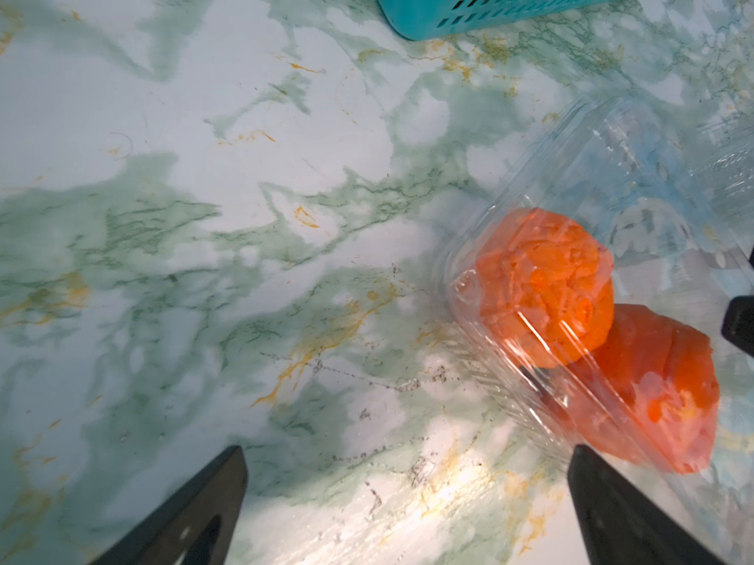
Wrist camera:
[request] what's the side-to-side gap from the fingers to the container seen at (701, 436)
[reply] Right by 5.1 inches
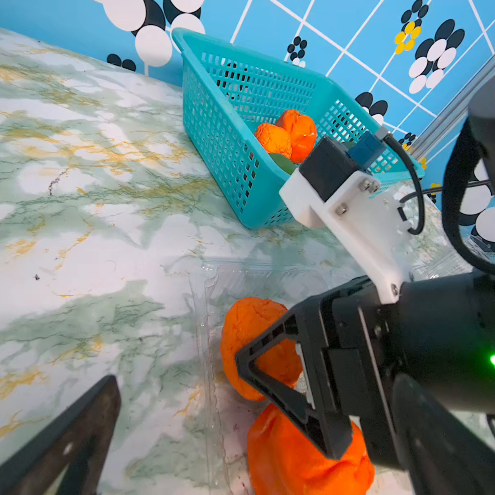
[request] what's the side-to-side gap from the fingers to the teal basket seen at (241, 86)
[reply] Left by 0.6 inches
